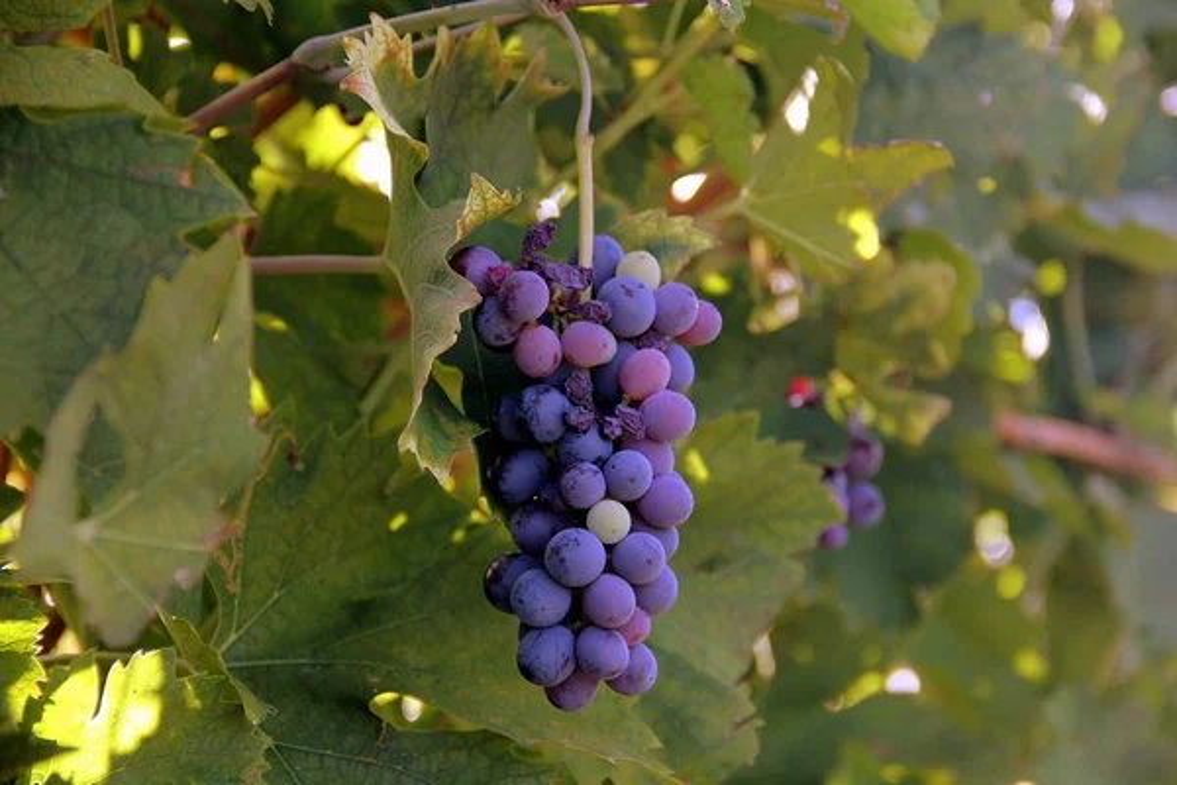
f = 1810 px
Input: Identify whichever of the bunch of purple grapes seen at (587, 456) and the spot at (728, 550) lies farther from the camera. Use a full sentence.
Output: Of the pair the bunch of purple grapes seen at (587, 456) and the spot at (728, 550), the one farther out is the spot at (728, 550).
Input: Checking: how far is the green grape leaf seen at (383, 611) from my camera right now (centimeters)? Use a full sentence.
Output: Along the camera's viewing axis, the green grape leaf seen at (383, 611) is 54.5 cm out.
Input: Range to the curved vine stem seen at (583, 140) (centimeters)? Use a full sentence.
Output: From the lens, the curved vine stem seen at (583, 140) is about 52.7 cm away.
